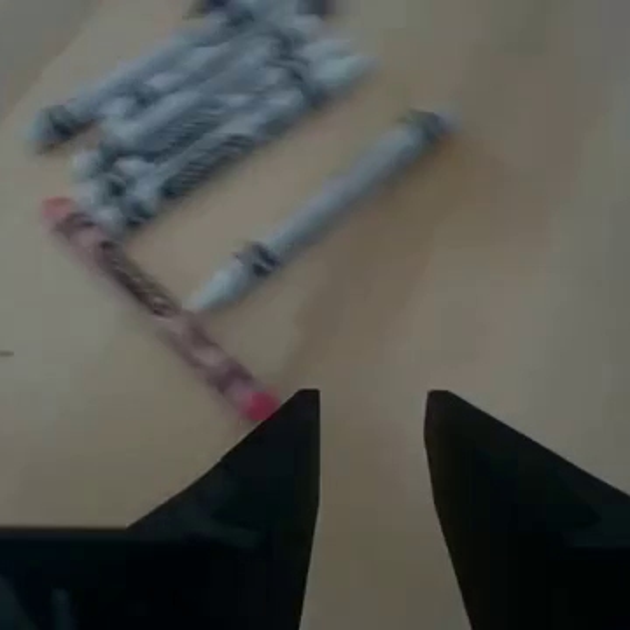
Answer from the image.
Moving rightward in the image from the silver-grey crayon about mid-length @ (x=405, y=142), is the gripper heading toward or away from the pink-red crayon?
Answer:
away from
If you crop this photo from the bottom edge upward, is the pink-red crayon the last of the two to be cut away, compared with the silver-grey crayon about mid-length?
Answer:
no
If the image were wrongly displayed as its mirror image, which way would one look from the pink-red crayon to find the silver-grey crayon about mid-length, left or right?
Answer:
left
